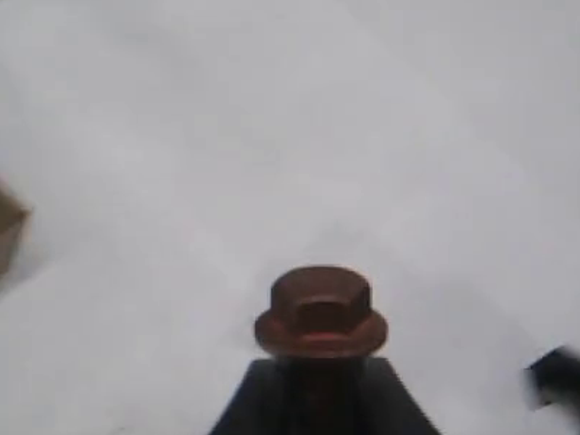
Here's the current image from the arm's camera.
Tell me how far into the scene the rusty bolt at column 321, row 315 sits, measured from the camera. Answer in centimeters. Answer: Estimated at 9.9 centimeters.
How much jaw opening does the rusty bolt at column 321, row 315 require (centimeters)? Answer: Something like 1.6 centimeters.
